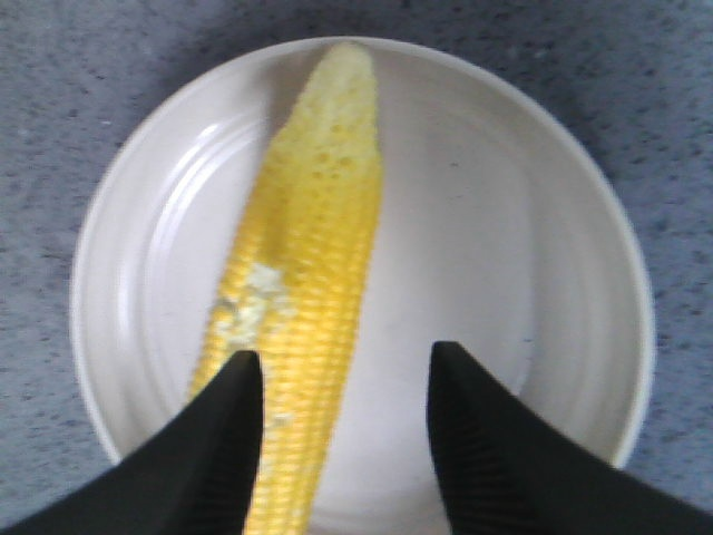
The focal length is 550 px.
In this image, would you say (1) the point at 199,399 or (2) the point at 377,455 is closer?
(1) the point at 199,399

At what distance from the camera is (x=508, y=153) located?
0.548ft

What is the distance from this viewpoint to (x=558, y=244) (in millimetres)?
171

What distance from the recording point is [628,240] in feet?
0.522

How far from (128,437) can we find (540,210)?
163 mm

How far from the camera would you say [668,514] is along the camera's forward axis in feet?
0.202

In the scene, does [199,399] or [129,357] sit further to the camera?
[129,357]

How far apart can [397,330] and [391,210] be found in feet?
0.138

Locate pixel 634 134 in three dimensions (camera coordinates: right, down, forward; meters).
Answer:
(0.089, -0.032, 0.173)

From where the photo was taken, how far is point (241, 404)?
9.5 centimetres

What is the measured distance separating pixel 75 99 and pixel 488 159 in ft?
0.509

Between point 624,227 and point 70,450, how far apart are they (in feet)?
0.755

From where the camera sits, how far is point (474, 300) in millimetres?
185

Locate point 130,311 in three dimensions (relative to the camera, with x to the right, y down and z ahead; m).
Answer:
(-0.078, 0.027, 0.203)

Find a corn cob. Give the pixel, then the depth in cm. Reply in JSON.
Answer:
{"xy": [305, 278], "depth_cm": 16.3}

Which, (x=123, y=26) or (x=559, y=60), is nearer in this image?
(x=559, y=60)

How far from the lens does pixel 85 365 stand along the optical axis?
200 mm

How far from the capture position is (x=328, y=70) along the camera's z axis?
16.4 centimetres
